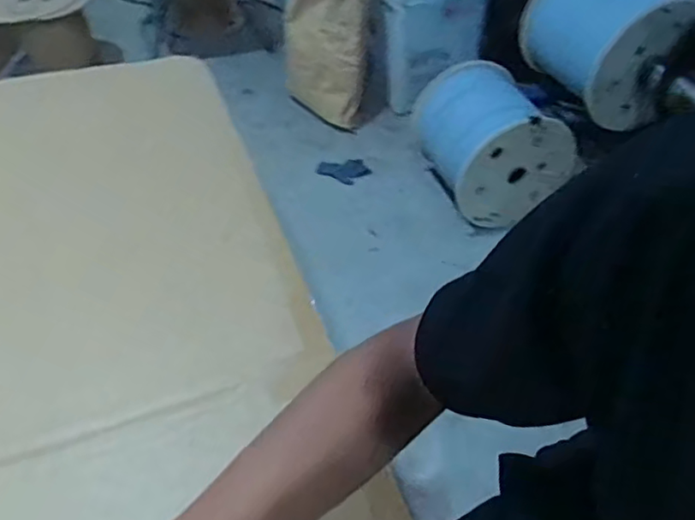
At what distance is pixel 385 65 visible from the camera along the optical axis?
2.05 m

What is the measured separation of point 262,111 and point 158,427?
1.64 meters

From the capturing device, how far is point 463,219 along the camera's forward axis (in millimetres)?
1741

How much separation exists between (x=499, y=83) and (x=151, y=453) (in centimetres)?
146.9

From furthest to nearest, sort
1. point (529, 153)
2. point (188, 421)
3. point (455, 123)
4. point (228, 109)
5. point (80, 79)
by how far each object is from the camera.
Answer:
point (228, 109) > point (455, 123) > point (529, 153) > point (80, 79) > point (188, 421)

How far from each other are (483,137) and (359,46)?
530 mm

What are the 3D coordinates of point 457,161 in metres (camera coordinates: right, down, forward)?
(0.326, -0.293, 1.827)

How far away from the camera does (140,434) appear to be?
518 millimetres

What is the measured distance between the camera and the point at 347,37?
1.96 metres

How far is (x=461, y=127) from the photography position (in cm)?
178.4

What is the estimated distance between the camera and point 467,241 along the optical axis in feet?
5.64

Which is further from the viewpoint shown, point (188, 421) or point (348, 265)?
point (348, 265)

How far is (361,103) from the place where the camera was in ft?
6.87

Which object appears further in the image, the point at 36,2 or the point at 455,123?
the point at 36,2

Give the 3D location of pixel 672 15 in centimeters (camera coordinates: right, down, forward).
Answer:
(75.8, -57.0, 144.0)

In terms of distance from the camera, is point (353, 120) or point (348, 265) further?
point (353, 120)

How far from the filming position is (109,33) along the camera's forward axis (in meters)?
2.33

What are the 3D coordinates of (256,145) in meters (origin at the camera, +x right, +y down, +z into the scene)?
(-0.283, -0.355, 1.917)

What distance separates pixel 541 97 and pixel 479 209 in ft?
1.64

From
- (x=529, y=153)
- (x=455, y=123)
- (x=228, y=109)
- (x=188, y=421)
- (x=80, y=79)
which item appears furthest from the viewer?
(x=228, y=109)

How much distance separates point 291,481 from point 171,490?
0.18 meters

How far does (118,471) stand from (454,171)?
149.8cm

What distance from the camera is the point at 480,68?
168.4 centimetres
